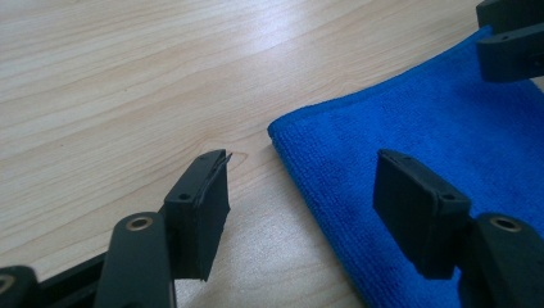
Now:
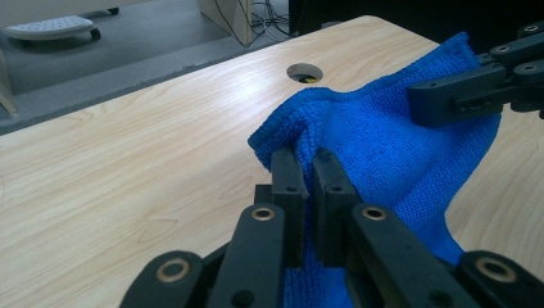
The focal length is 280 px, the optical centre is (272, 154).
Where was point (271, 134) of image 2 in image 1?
moved
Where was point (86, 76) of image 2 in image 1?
out of view
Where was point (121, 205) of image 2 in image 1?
[158, 122]
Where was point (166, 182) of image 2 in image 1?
[225, 95]
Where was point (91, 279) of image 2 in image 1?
hidden
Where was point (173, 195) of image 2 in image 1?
[238, 115]
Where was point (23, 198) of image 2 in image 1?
[8, 94]
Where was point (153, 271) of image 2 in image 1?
on the gripper
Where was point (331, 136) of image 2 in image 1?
moved
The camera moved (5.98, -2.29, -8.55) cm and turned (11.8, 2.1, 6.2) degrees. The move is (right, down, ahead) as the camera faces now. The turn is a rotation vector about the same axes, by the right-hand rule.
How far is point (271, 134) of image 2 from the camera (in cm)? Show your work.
Match in image 1: it moved, so can't triangulate
Depth ≈ 11.0 cm
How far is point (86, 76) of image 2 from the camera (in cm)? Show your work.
Match in image 1: out of view, so can't triangulate
Depth ≈ 133.2 cm
